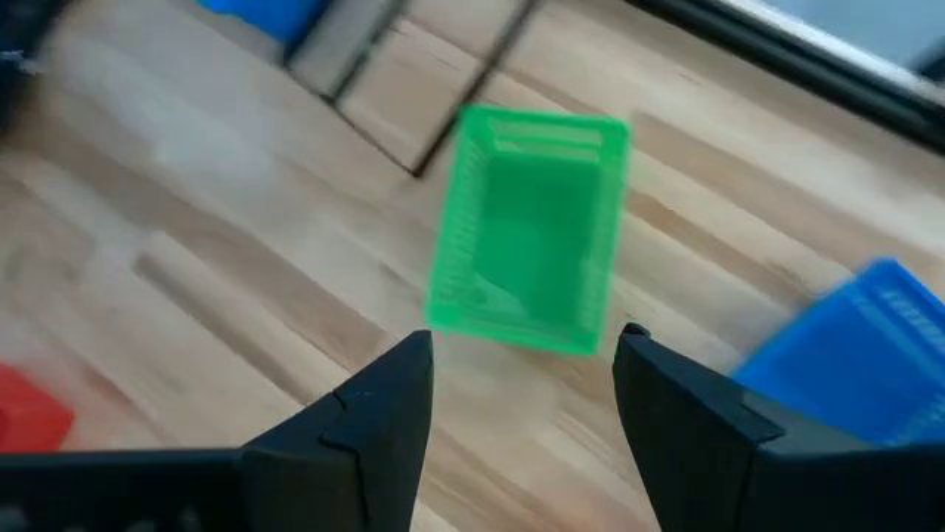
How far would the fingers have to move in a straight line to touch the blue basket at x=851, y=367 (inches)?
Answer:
12.8 in.
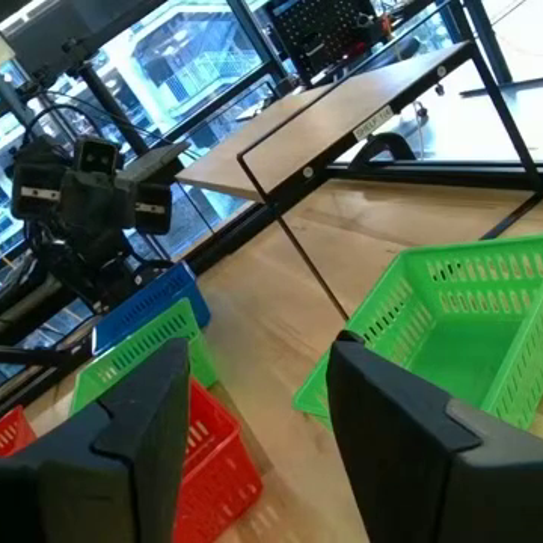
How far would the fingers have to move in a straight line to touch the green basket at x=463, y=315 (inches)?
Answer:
11.4 in.
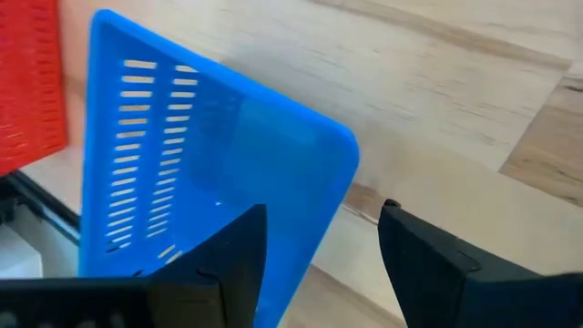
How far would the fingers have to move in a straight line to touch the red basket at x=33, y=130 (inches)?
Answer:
9.9 in.
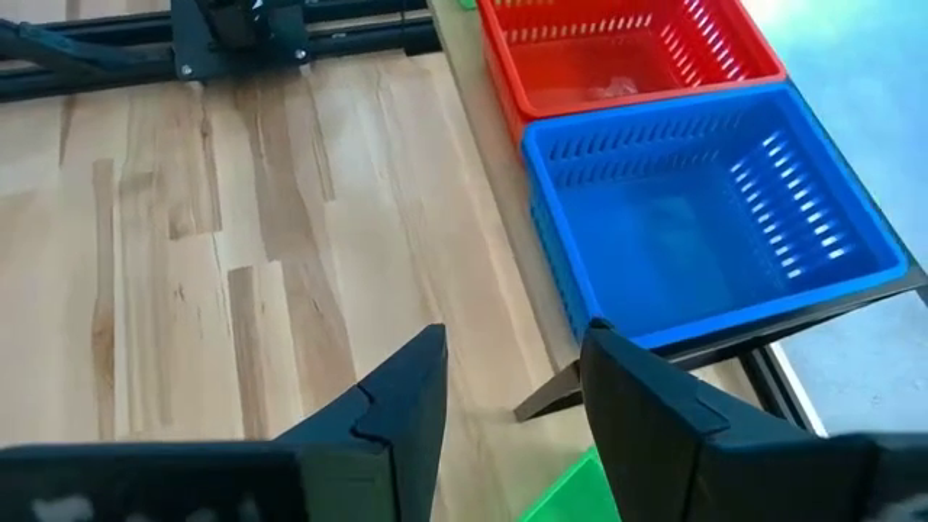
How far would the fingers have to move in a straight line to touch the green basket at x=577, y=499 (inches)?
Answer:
11.9 in.
